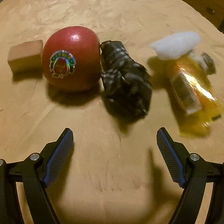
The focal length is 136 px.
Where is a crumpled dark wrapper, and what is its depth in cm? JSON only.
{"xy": [126, 80], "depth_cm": 13.2}
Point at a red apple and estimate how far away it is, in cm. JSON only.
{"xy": [70, 59], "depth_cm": 13.1}
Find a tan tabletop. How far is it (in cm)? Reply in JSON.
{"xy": [114, 7], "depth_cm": 35.2}
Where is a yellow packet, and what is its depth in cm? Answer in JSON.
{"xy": [194, 89], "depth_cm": 14.4}
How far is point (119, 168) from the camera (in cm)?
12.0
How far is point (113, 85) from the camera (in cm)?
13.8
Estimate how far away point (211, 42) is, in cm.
30.9
